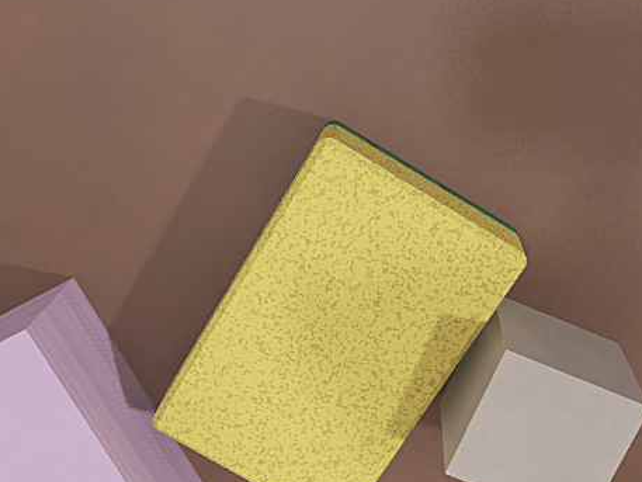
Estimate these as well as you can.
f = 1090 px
1. So how far away from us is the sponge at (x=340, y=326) in this picture, in inches? Tell me briefly.
Somewhere near 13.0 inches.
2. Along the viewing direction, how far away is the point at (x=332, y=457), in inches? Tell me briefly.
Roughly 13.5 inches from the viewpoint.
3. How far are the block at (x=540, y=412) and the sponge at (x=340, y=326) from each other, in inches? Tell me briefly.
2.5 inches or so.
4. what depth is the block at (x=540, y=412) at
(Unit: inches) Tell me briefly.
Around 12.3 inches.
5. Estimate the distance between the camera and the point at (x=211, y=6). (Unit: inches) Tell me briefly.
Close to 13.2 inches.
6. So how far away from us is the point at (x=131, y=464) in this picture, in inches? Tell me briefly.
It's about 13.4 inches away.
